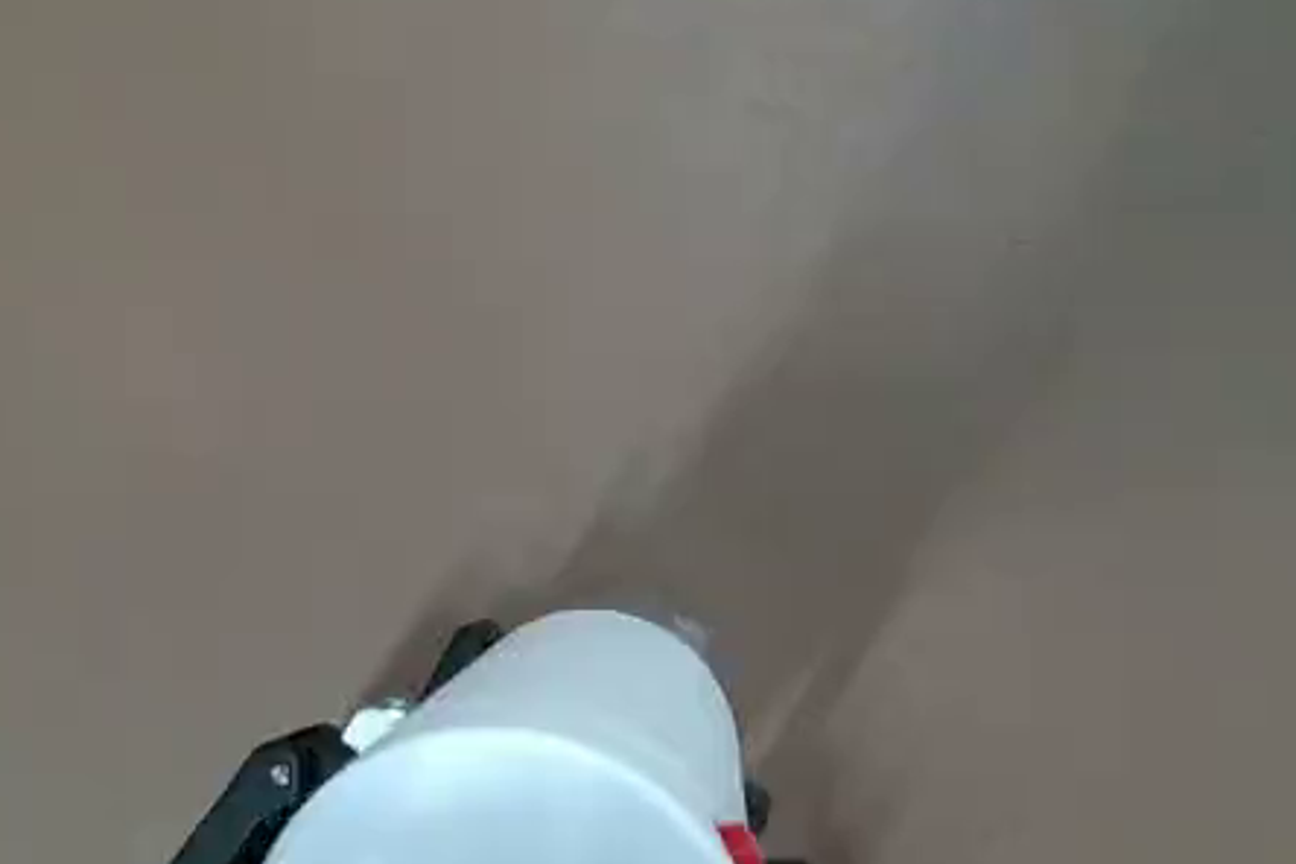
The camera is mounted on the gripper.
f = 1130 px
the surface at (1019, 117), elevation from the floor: 0 mm
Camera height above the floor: 298 mm
